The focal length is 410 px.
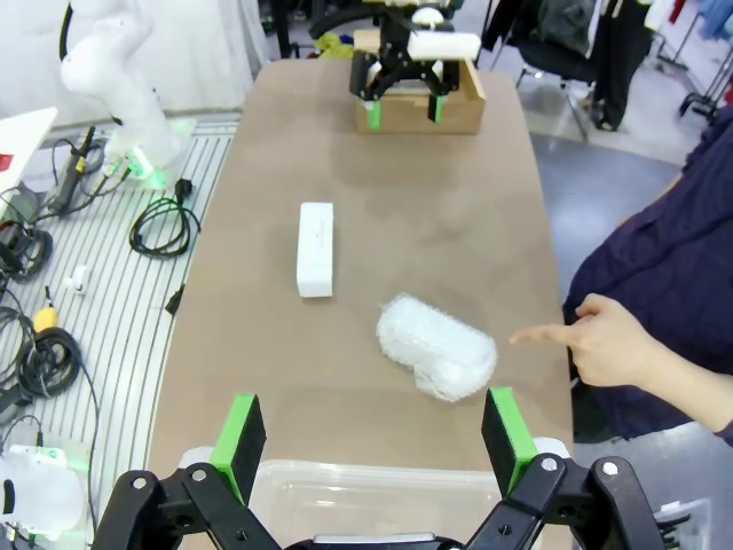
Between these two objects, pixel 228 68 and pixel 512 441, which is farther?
pixel 228 68

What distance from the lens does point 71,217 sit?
2.805 ft

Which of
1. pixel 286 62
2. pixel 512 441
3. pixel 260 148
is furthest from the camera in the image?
pixel 286 62

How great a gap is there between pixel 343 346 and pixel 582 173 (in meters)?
1.92

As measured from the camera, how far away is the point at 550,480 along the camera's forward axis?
85 millimetres

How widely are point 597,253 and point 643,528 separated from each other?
2.294 ft

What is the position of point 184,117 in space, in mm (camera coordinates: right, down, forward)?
(-1006, -926, 2030)

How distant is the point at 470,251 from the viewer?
2.147 feet

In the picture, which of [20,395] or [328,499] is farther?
[20,395]

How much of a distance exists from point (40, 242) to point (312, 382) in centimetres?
79.6

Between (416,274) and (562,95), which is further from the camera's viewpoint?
(562,95)

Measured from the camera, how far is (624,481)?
79 millimetres

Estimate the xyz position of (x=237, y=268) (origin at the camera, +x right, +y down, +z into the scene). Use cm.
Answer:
(-20.4, -2.6, 63.7)

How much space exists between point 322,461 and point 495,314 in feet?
1.07

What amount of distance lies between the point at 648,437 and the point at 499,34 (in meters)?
2.17

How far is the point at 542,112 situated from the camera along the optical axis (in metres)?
2.15

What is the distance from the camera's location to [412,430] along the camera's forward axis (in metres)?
0.53

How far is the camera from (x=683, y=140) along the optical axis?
219.3 cm

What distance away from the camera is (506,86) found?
2.846ft

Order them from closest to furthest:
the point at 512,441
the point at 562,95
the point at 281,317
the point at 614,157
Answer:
1. the point at 512,441
2. the point at 281,317
3. the point at 614,157
4. the point at 562,95

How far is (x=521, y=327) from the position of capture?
596mm

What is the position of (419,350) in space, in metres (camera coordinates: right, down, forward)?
(0.064, 0.079, 0.504)

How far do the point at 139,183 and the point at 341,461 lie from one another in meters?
0.79
